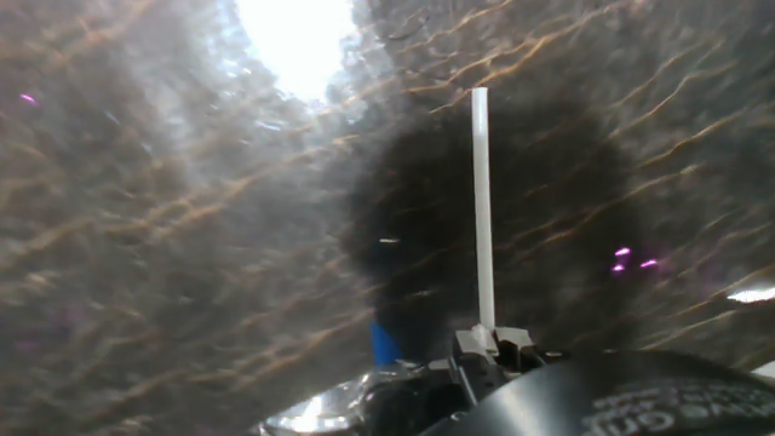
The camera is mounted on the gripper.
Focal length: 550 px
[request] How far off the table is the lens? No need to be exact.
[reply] 435 mm
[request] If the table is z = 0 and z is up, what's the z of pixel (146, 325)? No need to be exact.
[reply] 0 mm
